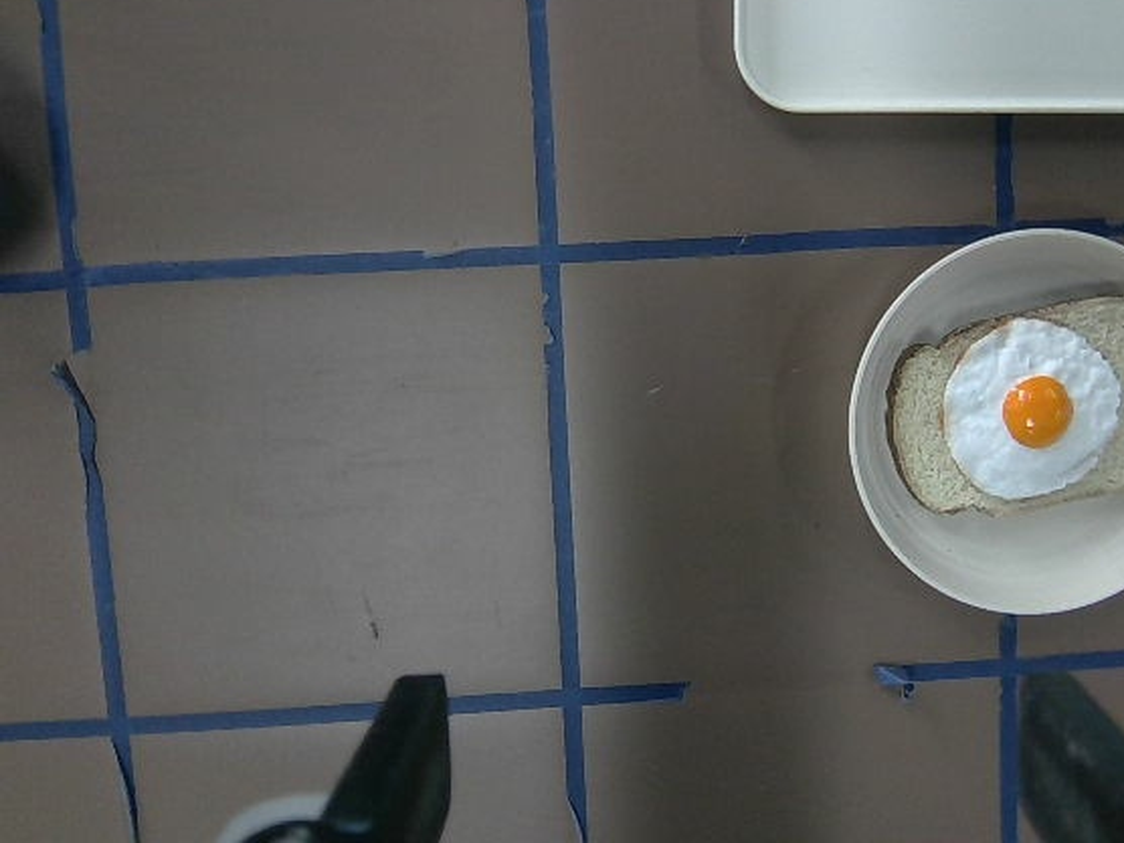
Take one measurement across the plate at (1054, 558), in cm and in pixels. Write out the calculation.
True size ≈ 20.0 cm
Opposite edges: (1038, 229), (1038, 613)
Size in pixels = 613 - 229 = 384 px
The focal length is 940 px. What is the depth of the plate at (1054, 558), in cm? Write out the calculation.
Distance = focal length · true size / size in pixels = 940 · 20.0 / 384 = 49.0 cm
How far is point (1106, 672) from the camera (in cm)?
52.0
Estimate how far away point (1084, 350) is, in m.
0.477
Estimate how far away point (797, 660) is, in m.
0.511
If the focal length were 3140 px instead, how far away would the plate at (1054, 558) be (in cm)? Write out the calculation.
Distance = focal length · true size / size in pixels = 3140 · 20.0 / 384 = 163.5 cm
